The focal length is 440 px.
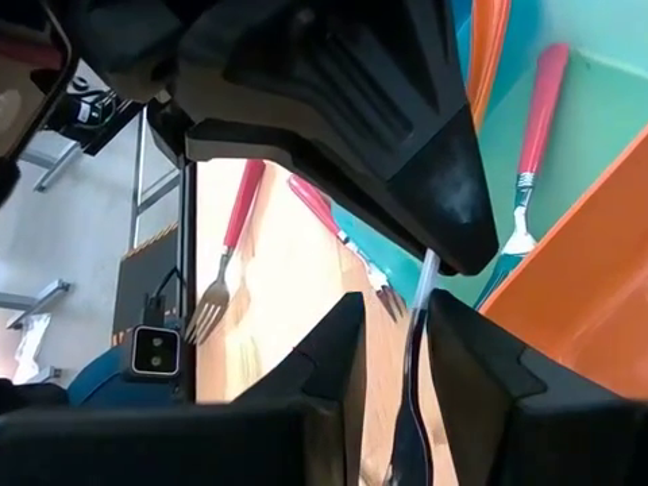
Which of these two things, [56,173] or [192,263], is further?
[56,173]

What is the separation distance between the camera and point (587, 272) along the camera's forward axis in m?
0.193

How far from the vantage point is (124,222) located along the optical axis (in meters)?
1.969

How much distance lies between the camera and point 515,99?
28.3 cm

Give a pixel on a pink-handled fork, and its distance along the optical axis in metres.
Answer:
[539, 128], 0.253 metres

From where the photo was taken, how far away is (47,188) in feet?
8.674

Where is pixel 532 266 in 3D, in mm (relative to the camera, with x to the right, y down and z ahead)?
(86, 10, 175)

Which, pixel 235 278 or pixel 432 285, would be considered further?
pixel 235 278

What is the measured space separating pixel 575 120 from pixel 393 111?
21.8 centimetres

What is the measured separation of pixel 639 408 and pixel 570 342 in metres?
0.209

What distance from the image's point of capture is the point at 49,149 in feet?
8.779

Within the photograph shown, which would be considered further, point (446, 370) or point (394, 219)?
point (394, 219)

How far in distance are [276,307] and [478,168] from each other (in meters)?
0.300

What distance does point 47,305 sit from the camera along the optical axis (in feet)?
7.072

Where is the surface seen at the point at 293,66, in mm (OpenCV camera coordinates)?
(-5, -33, 81)

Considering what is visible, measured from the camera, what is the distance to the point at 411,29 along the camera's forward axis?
3.37 inches

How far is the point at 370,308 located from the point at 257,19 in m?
0.256

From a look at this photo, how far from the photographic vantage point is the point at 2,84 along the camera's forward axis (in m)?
0.097
